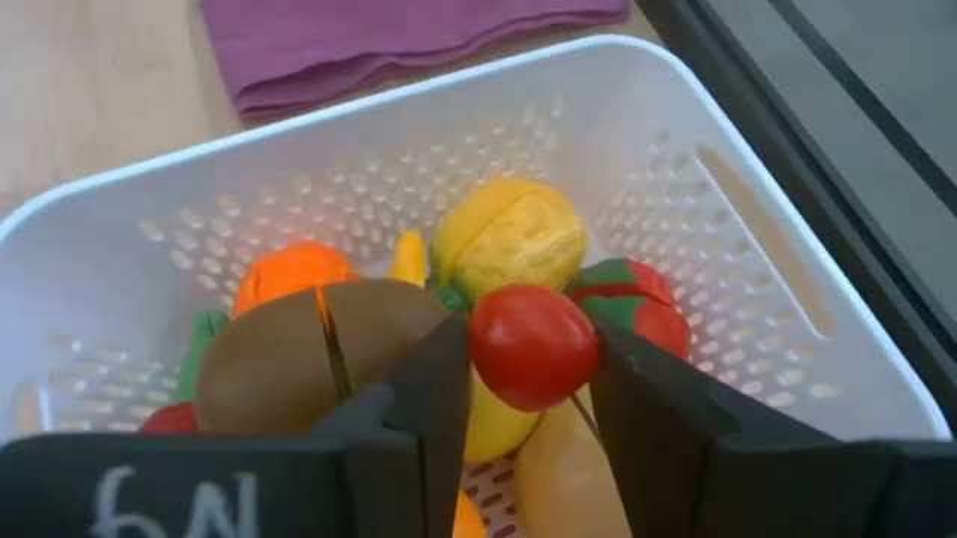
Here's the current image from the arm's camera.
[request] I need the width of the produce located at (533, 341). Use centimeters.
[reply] Around 2.6 cm across.
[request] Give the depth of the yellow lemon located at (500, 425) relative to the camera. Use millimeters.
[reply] The camera is 153 mm from the yellow lemon located at (500, 425).
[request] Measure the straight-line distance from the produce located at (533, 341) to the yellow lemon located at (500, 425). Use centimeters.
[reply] Approximately 7.0 cm.
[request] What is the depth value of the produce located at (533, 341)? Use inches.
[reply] Close to 3.7 in.
